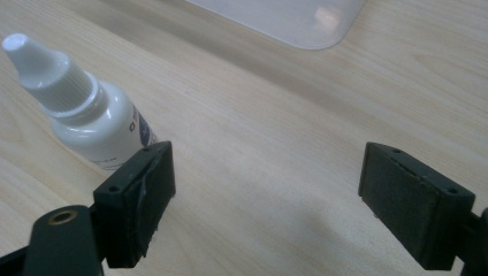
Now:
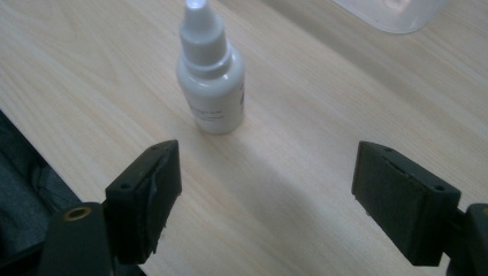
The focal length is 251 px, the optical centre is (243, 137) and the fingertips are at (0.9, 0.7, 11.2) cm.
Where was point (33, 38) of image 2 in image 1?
out of view
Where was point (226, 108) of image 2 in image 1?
[120, 153]
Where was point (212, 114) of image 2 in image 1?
[107, 162]
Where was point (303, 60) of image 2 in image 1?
[225, 88]
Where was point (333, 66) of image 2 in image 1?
[256, 90]
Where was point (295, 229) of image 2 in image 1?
out of view
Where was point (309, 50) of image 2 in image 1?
[230, 77]
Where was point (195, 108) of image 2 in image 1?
[89, 160]
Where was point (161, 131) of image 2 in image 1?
[72, 189]
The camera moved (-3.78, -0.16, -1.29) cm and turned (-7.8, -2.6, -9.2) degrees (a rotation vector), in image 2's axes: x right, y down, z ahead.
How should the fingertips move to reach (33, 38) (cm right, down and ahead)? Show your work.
Same point in image 1: out of view, so can't triangulate
Depth by eye ≈ 17.3 cm
Right of the camera = (x - centre x) · depth / focal length = (33 - 243) · 17.3 / 251 = -14.5 cm
Down from the camera = (y - centre y) · depth / focal length = (38 - 137) · 17.3 / 251 = -6.8 cm
Offset = (right, down, depth) - fingertips = (-14.5, -6.8, 17.3) - (0.9, 0.7, 11.2) = (-15.4, -7.5, 6.1) cm
Is that point where the fingertips would close? no
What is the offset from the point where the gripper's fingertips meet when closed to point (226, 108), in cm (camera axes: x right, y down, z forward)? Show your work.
Same point in image 1: (120, 153)
Lens distortion: small
Without the rotation = (120, 153) rotated by (7.8, 2.6, 9.2) degrees = (135, 100)
Parallax in x = 135 - 226 = -91 px
Pixels from centre = 135 - 243 = -108 px
Depth = (focal length · move right - pixels from centre · move ahead) / parallax = (251 · (-3.78) - (-108) · (-1.29)) / (-91) = (-948.78 - 139.32) / (-91) = -1088.1 / (-91) = 12.0 cm
Right of the camera = (x - centre x) · depth / focal length = (226 - 243) · 12.0 / 251 = -0.8 cm
Down from the camera = (y - centre y) · depth / focal length = (108 - 137) · 12.0 / 251 = -1.4 cm
Offset = (right, down, depth) - fingertips = (-0.8, -1.4, 12.0) - (0.9, 0.7, 11.2) = (-1.7, -2.1, 0.8) cm
Is that point where the fingertips would close? maybe
